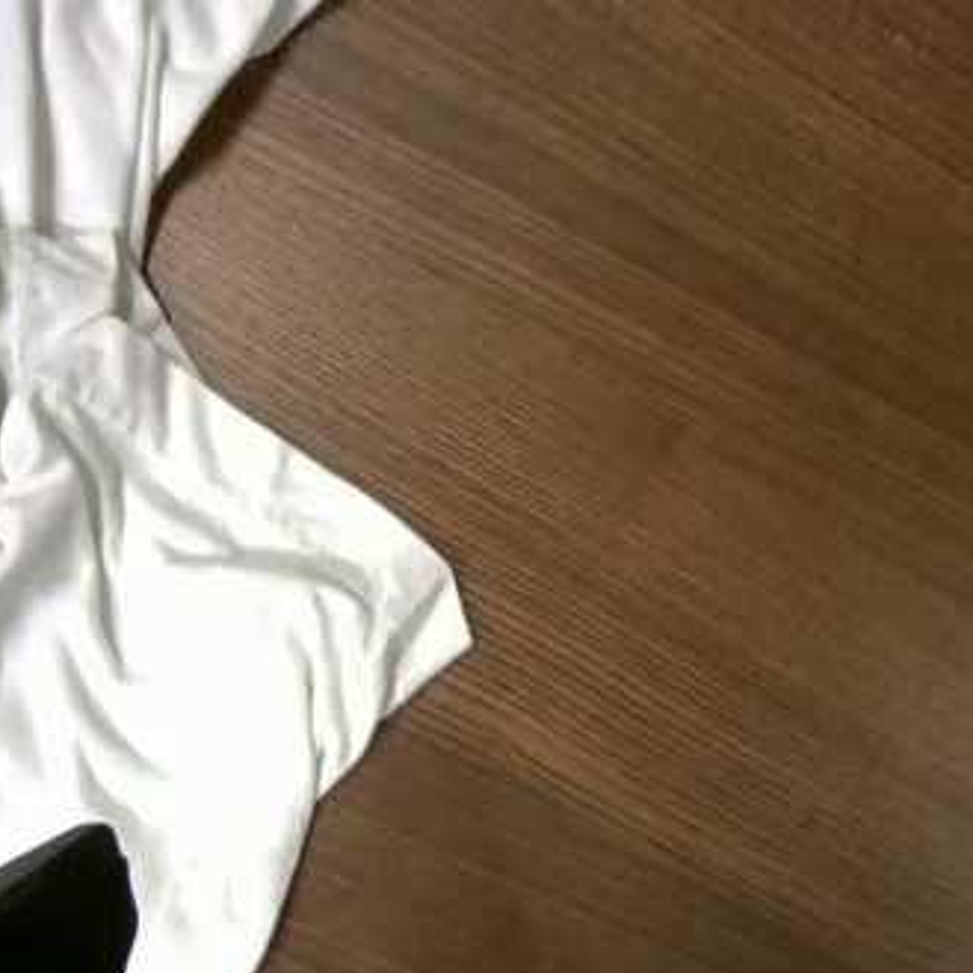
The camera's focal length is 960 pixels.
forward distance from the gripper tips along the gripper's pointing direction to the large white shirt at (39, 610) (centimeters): 11.7
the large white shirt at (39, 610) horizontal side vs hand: left
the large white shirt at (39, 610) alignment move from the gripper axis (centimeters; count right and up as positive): (-12.8, -3.9)
